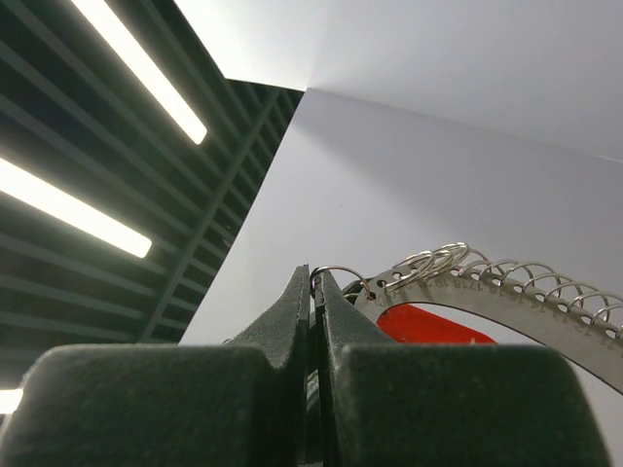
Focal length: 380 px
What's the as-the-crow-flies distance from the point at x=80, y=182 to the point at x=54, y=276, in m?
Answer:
0.45 m.
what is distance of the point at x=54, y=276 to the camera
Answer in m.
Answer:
1.73 m.
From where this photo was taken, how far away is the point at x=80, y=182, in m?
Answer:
1.67 m.
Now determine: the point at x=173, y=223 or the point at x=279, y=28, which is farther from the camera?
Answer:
The point at x=173, y=223.
